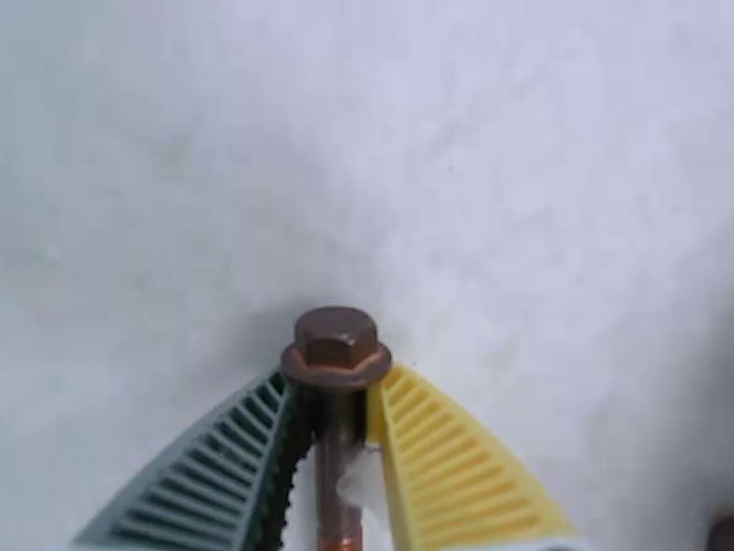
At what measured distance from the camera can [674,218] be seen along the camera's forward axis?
135 mm

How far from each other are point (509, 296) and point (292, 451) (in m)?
0.061

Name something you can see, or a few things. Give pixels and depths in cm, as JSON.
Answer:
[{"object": "copper bolt", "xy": [335, 346], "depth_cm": 11.0}]

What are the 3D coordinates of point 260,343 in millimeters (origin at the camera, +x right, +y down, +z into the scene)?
(-24, 15, 131)

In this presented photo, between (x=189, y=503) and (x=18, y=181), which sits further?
(x=18, y=181)

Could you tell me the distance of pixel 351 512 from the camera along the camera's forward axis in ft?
0.403

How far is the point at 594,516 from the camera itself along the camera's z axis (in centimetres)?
14.6

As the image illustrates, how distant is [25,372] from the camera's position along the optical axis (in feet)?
0.418

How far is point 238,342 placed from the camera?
0.429ft

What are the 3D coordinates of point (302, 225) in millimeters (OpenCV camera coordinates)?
(-14, -11, 128)

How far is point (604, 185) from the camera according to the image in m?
0.133

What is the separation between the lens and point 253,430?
10.1cm

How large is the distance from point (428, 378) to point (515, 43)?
76 mm

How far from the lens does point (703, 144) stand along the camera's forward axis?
0.437 feet

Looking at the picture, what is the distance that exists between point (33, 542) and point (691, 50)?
184mm

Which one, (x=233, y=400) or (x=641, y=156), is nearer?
(x=233, y=400)

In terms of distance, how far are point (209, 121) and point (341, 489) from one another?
0.080 metres
